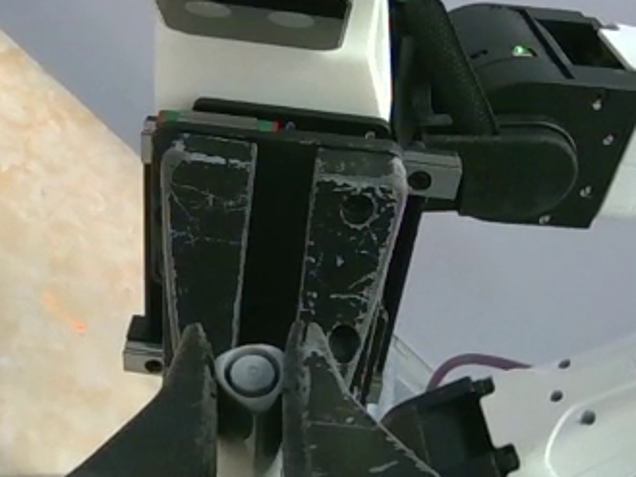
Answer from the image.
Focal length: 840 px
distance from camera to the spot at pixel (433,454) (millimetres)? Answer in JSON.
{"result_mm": 430}
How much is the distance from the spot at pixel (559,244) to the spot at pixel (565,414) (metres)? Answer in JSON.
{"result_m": 0.341}
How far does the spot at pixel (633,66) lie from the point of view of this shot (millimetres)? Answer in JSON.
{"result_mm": 292}
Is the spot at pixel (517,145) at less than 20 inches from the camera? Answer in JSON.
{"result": true}
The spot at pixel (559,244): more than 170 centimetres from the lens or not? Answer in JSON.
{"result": false}
